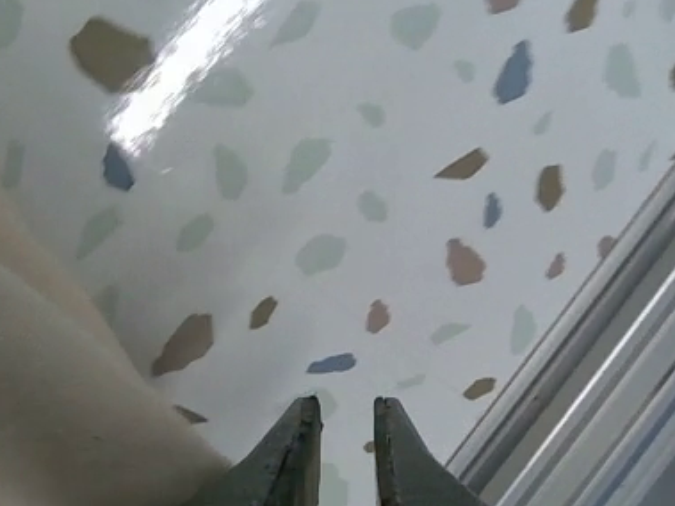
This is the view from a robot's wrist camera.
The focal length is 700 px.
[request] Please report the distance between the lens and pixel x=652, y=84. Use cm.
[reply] 23.6
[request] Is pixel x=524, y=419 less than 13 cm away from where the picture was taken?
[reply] No.
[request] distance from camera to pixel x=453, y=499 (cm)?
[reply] 8.7
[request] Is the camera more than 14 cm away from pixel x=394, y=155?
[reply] Yes.
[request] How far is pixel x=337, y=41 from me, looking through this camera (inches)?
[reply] 7.1
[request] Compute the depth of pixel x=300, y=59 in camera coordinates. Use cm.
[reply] 17.6
